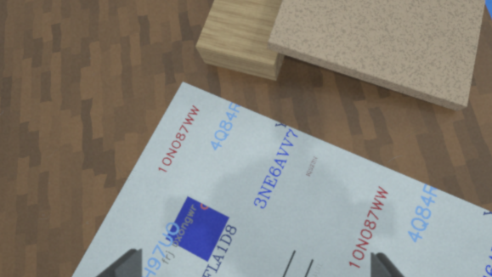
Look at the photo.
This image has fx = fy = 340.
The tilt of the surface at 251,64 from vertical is 1°.
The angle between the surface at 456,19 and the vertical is 79°.
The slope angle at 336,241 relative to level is 0°.
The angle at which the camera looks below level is 72°.
